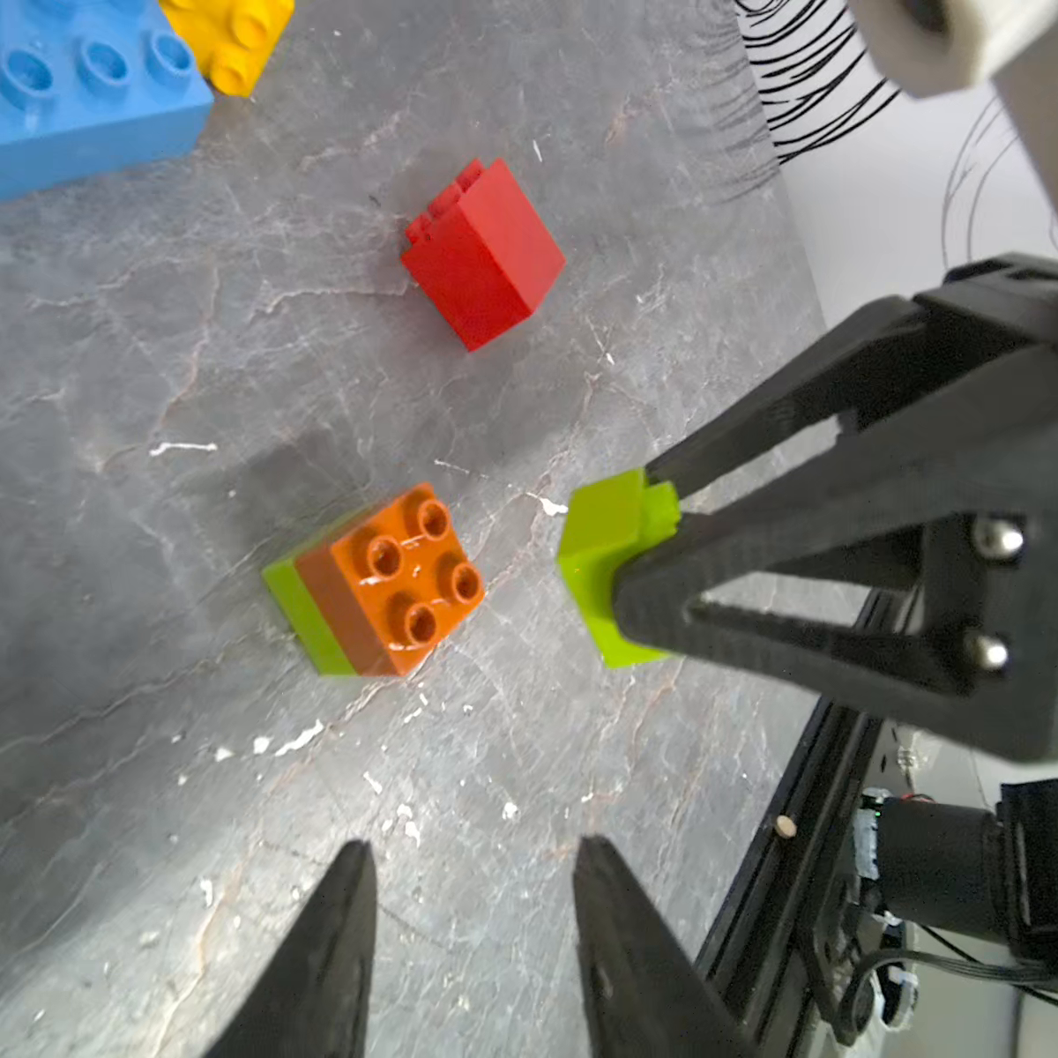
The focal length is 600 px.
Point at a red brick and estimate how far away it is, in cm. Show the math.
Position in the image: (486, 257)
Edge pixels: (427, 296), (536, 212)
Apparent size = √((536 − 427)² + (296 − 212)²) = 138 px
Physical size ≈ 4.4 cm
Distance from the camera = focal length × physical size ÷ apparent size = 600 × 4.4 ÷ 138 = 19.1 cm
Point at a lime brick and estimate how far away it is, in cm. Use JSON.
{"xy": [600, 558], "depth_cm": 13.0}
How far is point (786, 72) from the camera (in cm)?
50.9
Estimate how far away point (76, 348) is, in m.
0.133
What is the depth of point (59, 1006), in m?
0.114
